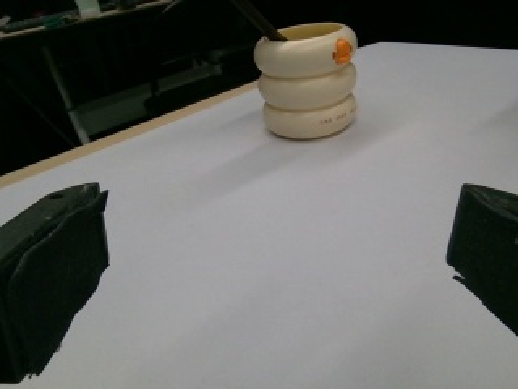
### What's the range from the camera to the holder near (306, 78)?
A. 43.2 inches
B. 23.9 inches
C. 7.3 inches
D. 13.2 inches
D

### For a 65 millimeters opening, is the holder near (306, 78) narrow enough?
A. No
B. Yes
A

